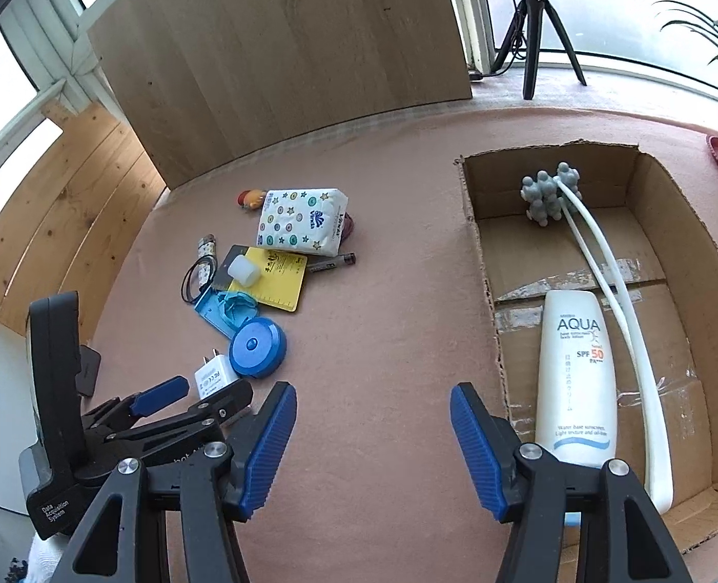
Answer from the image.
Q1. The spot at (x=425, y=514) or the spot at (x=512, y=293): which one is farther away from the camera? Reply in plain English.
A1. I'd go with the spot at (x=512, y=293).

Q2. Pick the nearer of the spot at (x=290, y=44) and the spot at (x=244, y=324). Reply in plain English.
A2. The closer one is the spot at (x=244, y=324).

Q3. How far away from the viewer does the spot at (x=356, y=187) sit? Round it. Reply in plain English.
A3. Roughly 0.32 m.

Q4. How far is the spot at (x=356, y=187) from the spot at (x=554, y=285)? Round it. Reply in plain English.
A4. It comes to 0.21 m.

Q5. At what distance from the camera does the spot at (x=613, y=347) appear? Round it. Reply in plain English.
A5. 0.15 m, roughly.

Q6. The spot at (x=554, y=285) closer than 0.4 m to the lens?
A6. Yes.

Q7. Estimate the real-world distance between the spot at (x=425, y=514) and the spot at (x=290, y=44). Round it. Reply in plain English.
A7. 0.52 m

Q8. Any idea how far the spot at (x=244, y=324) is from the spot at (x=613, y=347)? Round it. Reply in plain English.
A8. They're about 0.28 m apart.

